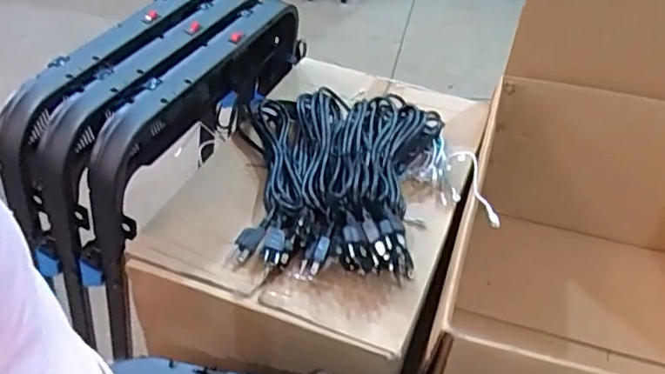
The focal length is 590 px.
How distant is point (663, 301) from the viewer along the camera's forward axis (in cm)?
102.8

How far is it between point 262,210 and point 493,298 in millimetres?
431

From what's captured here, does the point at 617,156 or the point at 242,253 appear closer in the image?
the point at 242,253

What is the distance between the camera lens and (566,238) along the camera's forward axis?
3.631 feet

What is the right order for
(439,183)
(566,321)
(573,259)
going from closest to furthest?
1. (439,183)
2. (566,321)
3. (573,259)

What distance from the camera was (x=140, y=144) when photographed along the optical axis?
30.59 inches

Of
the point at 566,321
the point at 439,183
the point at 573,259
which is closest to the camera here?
the point at 439,183

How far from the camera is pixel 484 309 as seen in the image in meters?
0.96

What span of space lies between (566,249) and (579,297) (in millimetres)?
112

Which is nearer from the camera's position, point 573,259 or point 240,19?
point 240,19

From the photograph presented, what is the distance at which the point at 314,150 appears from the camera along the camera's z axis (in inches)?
32.90

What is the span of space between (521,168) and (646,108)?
22.9cm

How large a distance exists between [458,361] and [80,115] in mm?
520

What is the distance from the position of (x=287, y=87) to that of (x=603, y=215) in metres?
0.62

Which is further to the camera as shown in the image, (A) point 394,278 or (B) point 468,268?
(B) point 468,268

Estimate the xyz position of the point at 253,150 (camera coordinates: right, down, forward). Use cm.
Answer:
(-11.4, -5.4, 85.9)

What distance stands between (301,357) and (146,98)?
35.2cm

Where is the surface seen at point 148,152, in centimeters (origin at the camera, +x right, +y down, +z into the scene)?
(-24.3, -4.5, 78.3)

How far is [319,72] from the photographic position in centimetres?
105.3

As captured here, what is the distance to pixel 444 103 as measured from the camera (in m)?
0.97

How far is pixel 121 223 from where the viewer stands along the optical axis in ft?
2.35

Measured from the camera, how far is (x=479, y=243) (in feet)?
3.32

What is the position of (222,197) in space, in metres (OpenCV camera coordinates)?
(-0.150, 0.015, 0.808)
